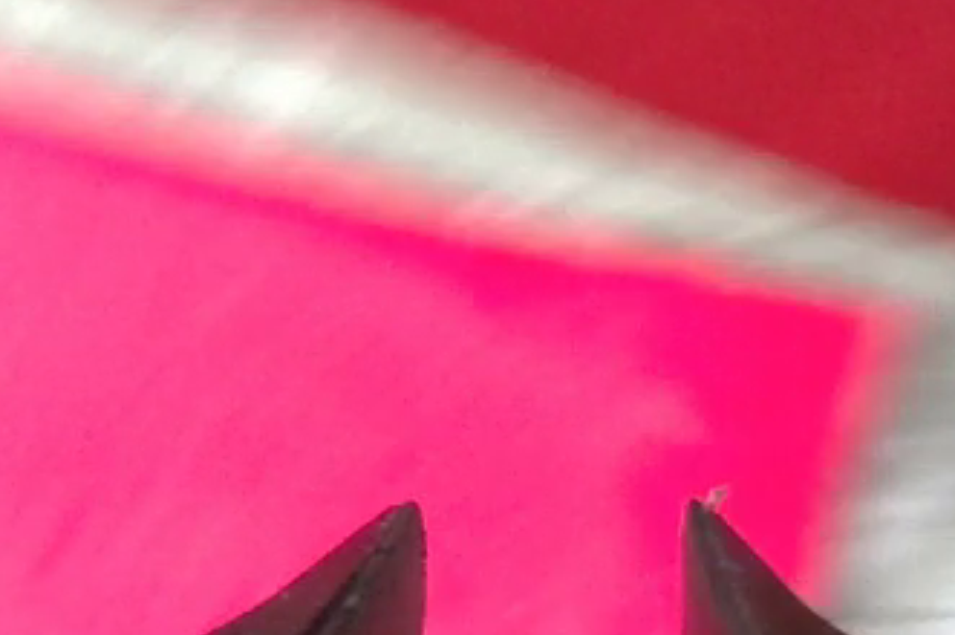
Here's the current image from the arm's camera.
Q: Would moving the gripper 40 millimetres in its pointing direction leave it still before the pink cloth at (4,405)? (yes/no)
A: Yes
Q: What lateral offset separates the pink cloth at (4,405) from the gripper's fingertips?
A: For the pink cloth at (4,405): 115 millimetres left.
